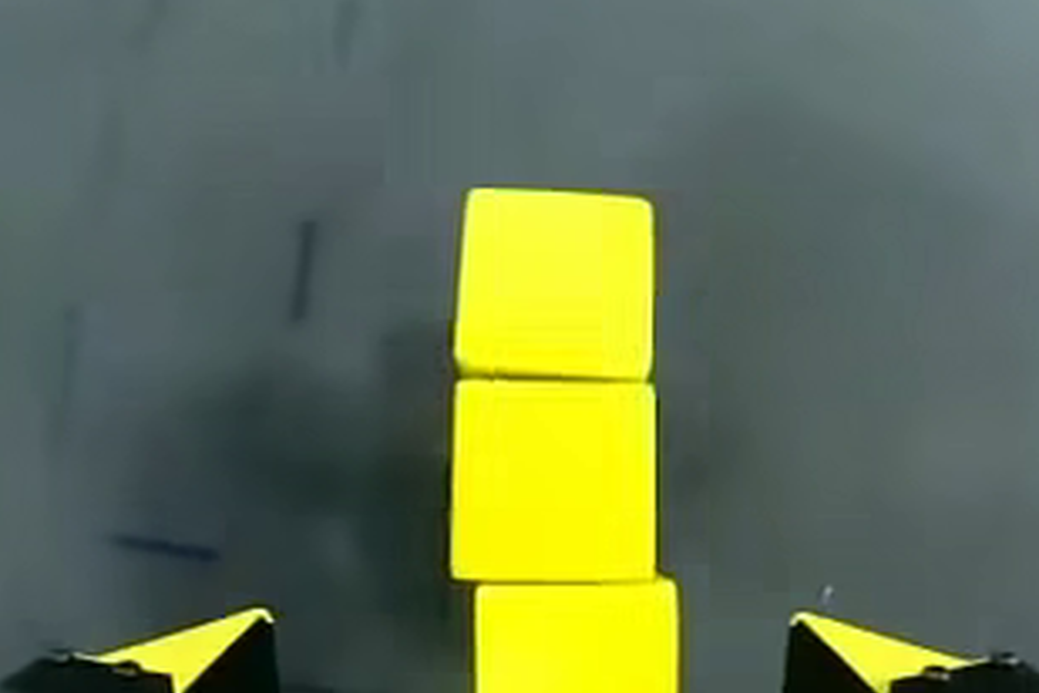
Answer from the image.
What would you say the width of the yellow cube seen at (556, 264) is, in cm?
3 cm

